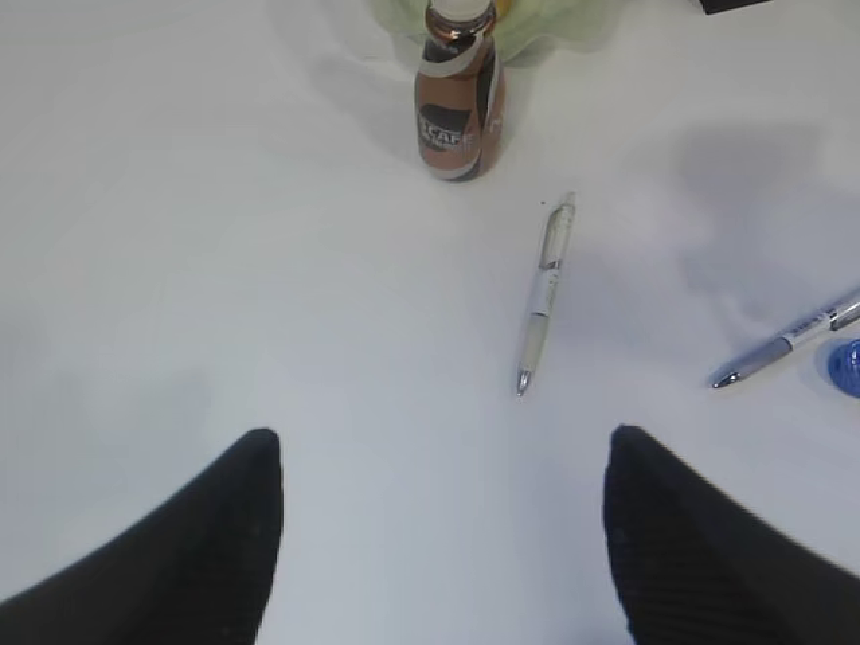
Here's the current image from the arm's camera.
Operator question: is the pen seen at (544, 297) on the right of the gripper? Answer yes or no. yes
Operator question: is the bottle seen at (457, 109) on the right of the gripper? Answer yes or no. yes
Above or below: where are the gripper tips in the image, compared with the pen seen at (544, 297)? The gripper tips appear below the pen seen at (544, 297) in the image.
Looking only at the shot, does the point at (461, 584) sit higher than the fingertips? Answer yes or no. No.
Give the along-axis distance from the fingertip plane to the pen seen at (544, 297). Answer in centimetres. Roughly 30.0 centimetres.
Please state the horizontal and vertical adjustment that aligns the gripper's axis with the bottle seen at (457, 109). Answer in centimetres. It's 1.1 centimetres to the right and 3.8 centimetres up.
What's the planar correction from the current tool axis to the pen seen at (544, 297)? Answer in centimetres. Aligning the claw with the pen seen at (544, 297) in the gripper's frame takes 7.0 centimetres to the right and 7.9 centimetres down.
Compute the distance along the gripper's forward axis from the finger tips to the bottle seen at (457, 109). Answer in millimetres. Something like 302 millimetres.
